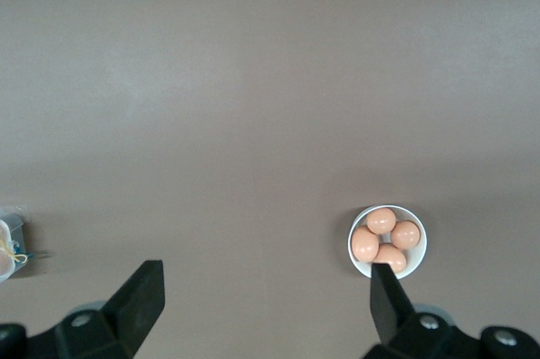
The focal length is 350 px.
- Could you work out how far sideways the hand needs to shift to line up with the bowl located at 413,254 in centimetres? Round it.
- right: 20 cm
- How far past the fingertips, in the pointing direction, is the bowl located at 413,254 in centimetres? Round it.
- 35 cm
